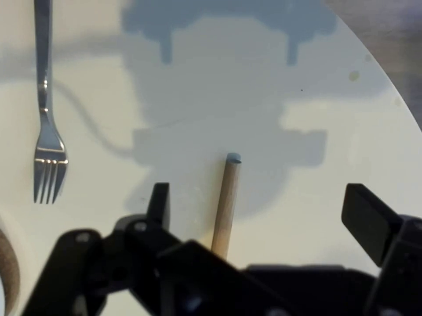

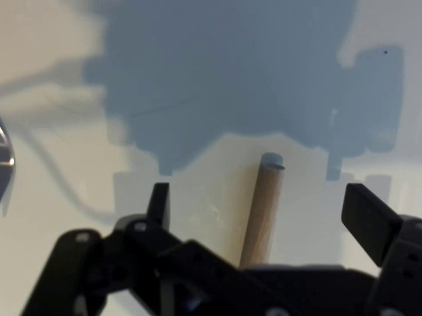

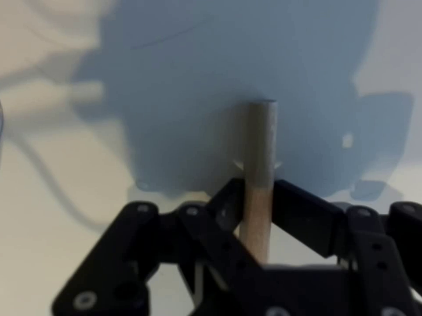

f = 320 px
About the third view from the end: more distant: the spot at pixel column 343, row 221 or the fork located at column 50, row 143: The fork located at column 50, row 143
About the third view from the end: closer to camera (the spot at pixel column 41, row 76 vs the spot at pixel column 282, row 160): The spot at pixel column 41, row 76
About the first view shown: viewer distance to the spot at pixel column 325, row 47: 0.257 meters
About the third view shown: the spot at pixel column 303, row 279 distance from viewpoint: 0.093 meters
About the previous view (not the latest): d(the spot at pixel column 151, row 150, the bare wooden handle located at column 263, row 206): 0.069 meters
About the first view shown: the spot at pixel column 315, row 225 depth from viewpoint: 0.306 meters
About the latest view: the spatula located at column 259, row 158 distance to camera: 0.145 meters
